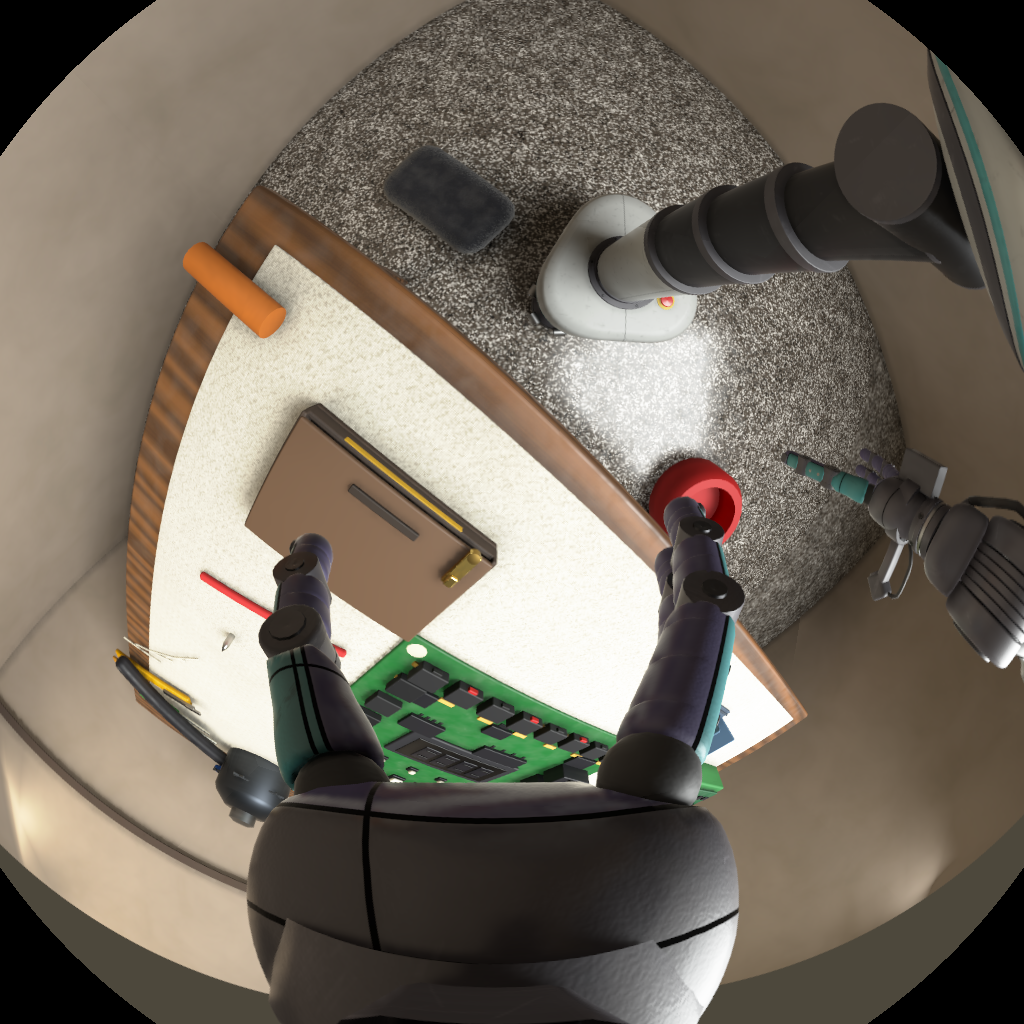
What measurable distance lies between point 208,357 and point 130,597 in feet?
2.370

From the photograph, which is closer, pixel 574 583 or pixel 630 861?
pixel 630 861

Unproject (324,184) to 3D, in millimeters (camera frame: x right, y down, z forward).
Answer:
(-593, -1036, 760)

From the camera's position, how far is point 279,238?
0.305 m

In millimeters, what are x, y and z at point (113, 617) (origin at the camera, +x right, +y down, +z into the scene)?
(-1973, 522, 1046)

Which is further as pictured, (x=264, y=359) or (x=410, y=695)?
(x=410, y=695)

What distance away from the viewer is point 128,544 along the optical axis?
503 millimetres

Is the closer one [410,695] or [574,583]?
[574,583]

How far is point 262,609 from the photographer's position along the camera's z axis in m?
0.554

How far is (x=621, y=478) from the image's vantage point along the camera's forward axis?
127.3 centimetres

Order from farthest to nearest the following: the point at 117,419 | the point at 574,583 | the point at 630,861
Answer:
the point at 117,419 > the point at 574,583 > the point at 630,861

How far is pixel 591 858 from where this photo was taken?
21 millimetres

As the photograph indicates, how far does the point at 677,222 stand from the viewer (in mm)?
354

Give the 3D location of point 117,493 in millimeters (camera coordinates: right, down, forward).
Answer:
(-1902, -89, 1089)

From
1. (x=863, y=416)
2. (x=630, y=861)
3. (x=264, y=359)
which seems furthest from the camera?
(x=863, y=416)

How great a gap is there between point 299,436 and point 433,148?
96.0 cm

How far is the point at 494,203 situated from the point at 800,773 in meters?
2.580

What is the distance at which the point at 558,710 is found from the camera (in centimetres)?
69.7

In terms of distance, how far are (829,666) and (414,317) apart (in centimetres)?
229.7

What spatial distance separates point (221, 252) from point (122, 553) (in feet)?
6.868

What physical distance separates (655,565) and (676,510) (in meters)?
0.019

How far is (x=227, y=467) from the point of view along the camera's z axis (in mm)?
437

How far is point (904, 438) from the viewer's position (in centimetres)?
117.3
